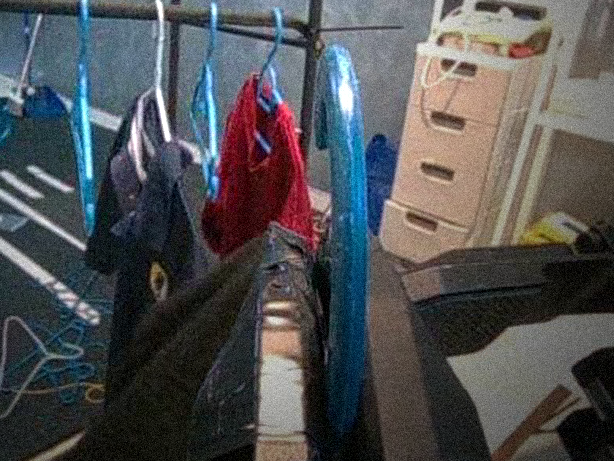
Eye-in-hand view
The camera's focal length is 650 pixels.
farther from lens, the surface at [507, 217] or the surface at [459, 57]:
surface at [507, 217]
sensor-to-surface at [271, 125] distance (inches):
32.2
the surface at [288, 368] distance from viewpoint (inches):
2.7
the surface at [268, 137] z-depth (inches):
32.8
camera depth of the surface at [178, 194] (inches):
26.9
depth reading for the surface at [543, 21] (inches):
61.6
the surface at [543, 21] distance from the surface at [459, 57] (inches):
9.3
